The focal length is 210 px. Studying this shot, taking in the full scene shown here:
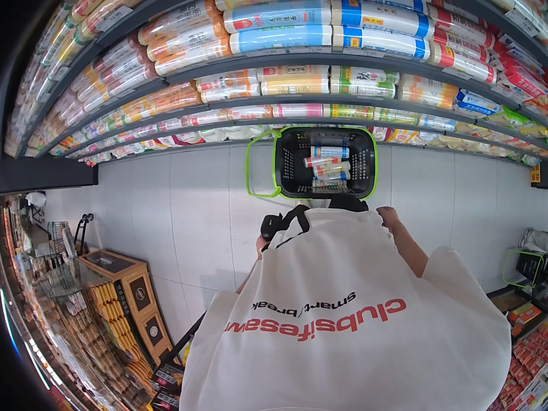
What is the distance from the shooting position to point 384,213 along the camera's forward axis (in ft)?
2.04

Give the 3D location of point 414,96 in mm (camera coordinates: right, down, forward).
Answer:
(513, -414, 571)

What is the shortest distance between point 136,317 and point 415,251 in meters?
2.35

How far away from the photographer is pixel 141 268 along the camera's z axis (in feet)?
5.73

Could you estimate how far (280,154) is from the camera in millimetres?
1081

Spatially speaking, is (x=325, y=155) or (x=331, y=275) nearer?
(x=331, y=275)

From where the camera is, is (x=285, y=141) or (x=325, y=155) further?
(x=325, y=155)

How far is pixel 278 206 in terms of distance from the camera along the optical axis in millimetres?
1650

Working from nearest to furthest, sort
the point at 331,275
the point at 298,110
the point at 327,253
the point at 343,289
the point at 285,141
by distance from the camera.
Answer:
the point at 343,289 < the point at 331,275 < the point at 327,253 < the point at 298,110 < the point at 285,141

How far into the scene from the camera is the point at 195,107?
0.83m

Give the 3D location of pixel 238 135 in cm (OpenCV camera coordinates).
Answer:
(-24.8, -46.3, 133.9)

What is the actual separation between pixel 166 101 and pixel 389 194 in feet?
4.95

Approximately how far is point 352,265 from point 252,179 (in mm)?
1344

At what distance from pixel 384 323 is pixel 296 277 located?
0.577 feet

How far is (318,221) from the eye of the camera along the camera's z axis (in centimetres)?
55.3

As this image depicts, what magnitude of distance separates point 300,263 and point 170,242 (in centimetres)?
179.4

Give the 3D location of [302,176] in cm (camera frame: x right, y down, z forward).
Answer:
(19.4, -19.5, 141.0)

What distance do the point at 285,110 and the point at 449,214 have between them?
149.7cm

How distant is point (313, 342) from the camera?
0.19 meters

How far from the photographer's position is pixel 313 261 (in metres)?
0.35

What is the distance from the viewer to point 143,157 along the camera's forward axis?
1.74m

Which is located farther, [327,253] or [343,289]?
[327,253]

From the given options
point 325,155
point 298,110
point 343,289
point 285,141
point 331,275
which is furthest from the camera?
point 325,155
